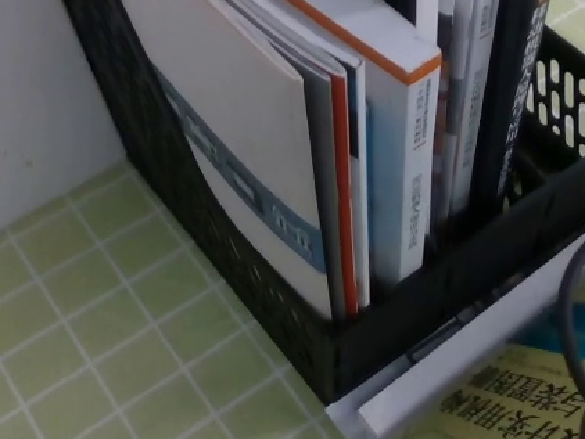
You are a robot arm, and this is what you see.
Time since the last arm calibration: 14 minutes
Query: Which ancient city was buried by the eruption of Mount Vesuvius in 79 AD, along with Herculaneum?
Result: Pompeii
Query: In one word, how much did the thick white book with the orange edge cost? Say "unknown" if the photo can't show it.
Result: Unknown
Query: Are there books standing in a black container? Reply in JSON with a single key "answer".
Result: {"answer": "yes"}
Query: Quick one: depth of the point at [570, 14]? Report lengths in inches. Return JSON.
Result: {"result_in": 28.6}
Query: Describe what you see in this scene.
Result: A black plastic basket with holes in its sides holds several upright books and booklets, including a pale one with a blue-grey band at the front. It sits beside a white wall on a surface with a green tile pattern. At the lower right there is a yellow item printed with dark characters, along with part of a dark cable.
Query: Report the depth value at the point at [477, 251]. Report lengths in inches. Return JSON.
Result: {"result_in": 18.9}
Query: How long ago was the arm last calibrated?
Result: 14 minutes ago
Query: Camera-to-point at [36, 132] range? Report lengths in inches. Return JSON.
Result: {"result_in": 23.7}
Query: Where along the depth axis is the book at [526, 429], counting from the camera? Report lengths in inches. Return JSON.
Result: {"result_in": 18.2}
